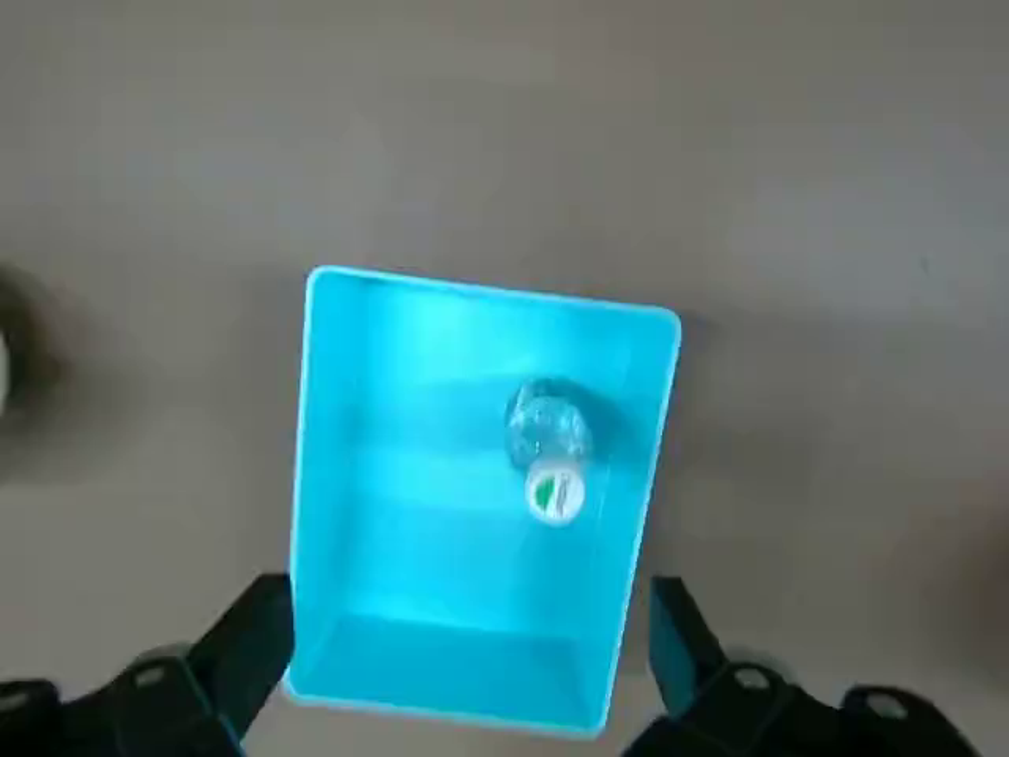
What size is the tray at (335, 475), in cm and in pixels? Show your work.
Real span ≈ 33.2 cm
Opposite edges: (442, 717), (496, 290)
Apparent span = √((496 − 442)² + (717 − 290)²) = 430 px
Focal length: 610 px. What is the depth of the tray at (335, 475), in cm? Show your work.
Depth = focal length × real span / apparent span = 610 × 33.2 / 430 = 47.1 cm
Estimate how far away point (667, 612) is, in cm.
12.0
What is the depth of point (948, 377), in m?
0.497
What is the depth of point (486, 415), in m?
0.506
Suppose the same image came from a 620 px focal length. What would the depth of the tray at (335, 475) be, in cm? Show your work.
Depth = focal length × real span / apparent span = 620 × 33.2 / 430 = 47.9 cm
